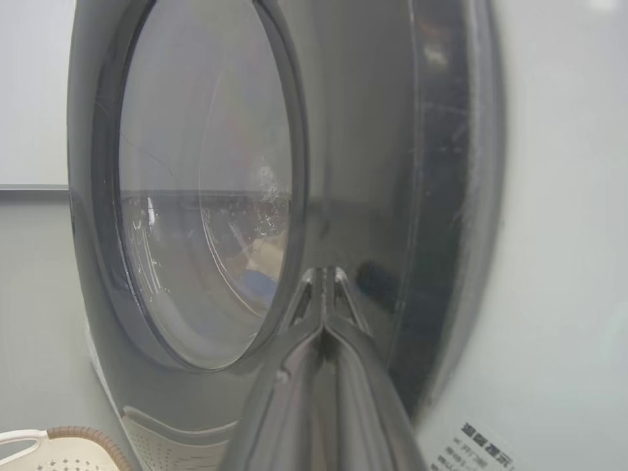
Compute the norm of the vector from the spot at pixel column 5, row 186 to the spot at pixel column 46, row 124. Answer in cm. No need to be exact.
Around 22 cm
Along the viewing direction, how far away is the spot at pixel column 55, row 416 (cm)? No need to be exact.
Around 52 cm
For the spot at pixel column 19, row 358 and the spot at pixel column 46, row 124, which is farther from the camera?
The spot at pixel column 46, row 124
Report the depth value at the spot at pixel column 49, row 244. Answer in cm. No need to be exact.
Around 92 cm
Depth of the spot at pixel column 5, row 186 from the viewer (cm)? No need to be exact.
Around 94 cm
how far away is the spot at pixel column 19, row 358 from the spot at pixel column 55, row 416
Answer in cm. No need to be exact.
Around 16 cm
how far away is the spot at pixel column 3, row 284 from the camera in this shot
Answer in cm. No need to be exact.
Around 74 cm
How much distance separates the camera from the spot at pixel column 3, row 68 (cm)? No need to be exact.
Around 80 cm
